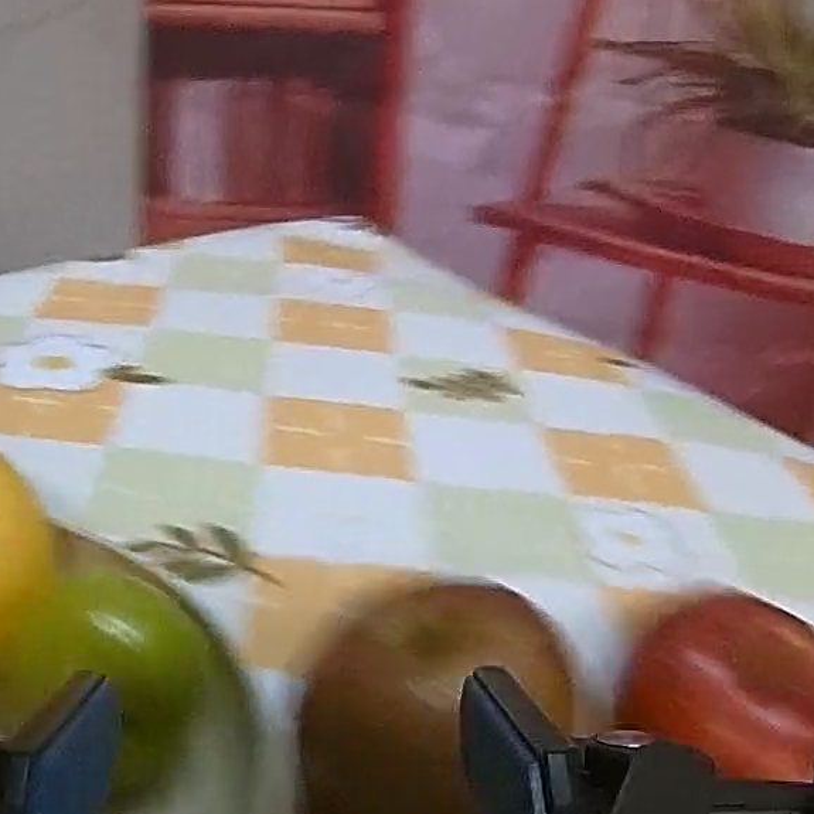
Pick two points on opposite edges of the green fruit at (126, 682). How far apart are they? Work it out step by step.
Real span ≈ 4.6 cm
Edge pixels: (39, 600), (187, 739)
Apparent span = sqrt((187 - 39)^2 + (739 - 600)^2) = 203 px
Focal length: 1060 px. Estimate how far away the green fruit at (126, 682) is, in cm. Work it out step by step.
Depth = focal length * real span / apparent span = 1060 * 4.6 / 203 = 24.0 cm
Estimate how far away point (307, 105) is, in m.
0.845
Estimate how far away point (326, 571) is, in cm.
33.8
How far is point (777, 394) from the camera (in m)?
0.933
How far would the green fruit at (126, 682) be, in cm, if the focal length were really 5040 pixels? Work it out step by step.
Depth = focal length * real span / apparent span = 5040 * 4.6 / 203 = 114.2 cm
